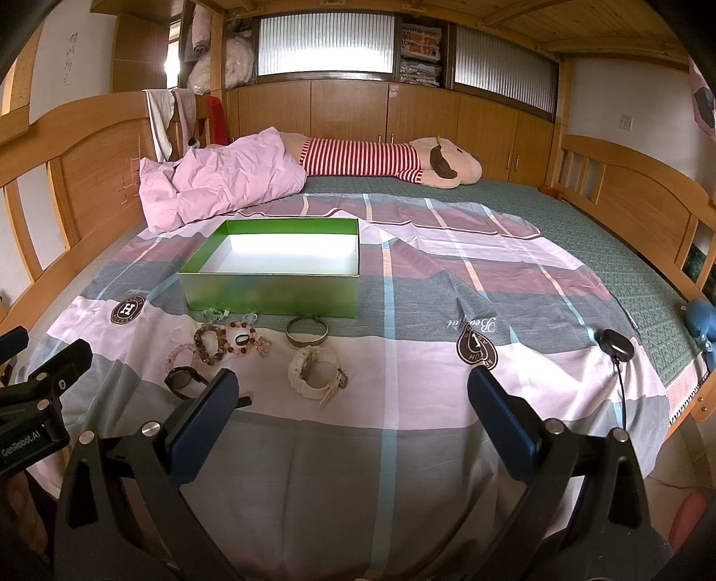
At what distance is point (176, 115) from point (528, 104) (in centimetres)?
178.7

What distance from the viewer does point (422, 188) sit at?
1012 millimetres

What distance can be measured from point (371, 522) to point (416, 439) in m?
0.098

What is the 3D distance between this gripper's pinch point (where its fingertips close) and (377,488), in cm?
16.3

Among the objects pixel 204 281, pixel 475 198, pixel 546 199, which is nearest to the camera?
pixel 204 281

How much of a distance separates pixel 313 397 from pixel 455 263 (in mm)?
393

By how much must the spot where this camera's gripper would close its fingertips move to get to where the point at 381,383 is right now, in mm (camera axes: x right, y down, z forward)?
(31, 69, 175)

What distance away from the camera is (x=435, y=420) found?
0.863ft

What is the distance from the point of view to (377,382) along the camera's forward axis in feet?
1.003

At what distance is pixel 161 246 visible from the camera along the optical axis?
56.7cm

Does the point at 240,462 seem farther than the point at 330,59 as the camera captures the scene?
No

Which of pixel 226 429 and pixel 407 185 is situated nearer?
pixel 226 429

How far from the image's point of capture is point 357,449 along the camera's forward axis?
9.35 inches

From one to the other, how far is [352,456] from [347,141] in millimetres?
1213

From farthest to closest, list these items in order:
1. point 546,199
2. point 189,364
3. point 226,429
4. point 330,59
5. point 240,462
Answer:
point 546,199 > point 330,59 > point 189,364 > point 226,429 > point 240,462

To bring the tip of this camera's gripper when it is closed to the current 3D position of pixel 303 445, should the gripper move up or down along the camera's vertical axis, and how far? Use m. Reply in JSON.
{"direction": "down", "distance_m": 0.115}

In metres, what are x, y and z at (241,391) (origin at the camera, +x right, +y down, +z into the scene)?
(-0.129, 0.115, 0.284)

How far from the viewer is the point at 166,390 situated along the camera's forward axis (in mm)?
265

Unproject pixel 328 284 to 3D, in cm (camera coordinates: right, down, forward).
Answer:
(-3.3, -0.8, 36.0)

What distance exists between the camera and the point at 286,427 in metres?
0.252

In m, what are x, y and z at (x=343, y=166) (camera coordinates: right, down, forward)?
(-0.046, -0.530, 1.087)

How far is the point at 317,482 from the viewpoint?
20.7 centimetres

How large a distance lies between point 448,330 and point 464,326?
2.6cm

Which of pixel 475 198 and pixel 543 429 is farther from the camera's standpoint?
pixel 475 198

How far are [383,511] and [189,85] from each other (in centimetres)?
174.4

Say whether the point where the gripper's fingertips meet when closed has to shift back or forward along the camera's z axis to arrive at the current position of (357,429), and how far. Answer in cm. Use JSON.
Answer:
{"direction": "forward", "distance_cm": 12.6}

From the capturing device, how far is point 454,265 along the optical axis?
1.723 feet
